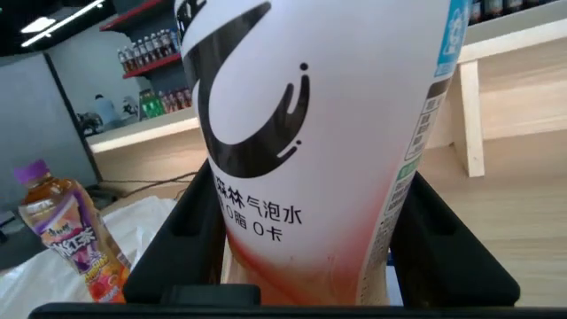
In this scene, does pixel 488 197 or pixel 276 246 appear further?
pixel 488 197

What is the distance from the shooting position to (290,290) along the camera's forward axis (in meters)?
0.081

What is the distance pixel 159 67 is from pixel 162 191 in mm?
1723

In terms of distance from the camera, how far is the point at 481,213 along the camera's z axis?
34.3cm

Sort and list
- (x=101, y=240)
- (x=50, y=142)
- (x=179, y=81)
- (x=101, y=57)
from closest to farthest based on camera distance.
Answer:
(x=101, y=240), (x=50, y=142), (x=179, y=81), (x=101, y=57)

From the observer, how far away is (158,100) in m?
2.148

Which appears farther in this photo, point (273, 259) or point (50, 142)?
point (50, 142)

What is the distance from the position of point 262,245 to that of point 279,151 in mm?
29

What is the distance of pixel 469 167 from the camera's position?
0.401 m

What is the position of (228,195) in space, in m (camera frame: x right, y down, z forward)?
(-0.014, 0.010, 0.075)

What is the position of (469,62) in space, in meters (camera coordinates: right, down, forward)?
(0.221, -0.115, 0.343)

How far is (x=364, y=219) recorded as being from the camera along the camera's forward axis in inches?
2.74

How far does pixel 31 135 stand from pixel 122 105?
272.1 centimetres

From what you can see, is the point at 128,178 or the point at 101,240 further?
the point at 128,178

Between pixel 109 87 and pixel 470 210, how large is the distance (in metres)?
3.461

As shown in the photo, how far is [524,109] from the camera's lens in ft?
1.324

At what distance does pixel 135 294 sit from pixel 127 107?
3.401 meters

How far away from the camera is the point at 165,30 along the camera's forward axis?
2.099m

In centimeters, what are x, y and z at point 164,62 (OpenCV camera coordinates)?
(-79.6, -64.0, 191.9)

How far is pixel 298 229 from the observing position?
6.9cm

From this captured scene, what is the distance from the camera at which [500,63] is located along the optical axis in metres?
0.381

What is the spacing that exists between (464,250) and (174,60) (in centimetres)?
222.2

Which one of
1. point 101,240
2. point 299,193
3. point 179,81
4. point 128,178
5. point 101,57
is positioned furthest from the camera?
point 101,57
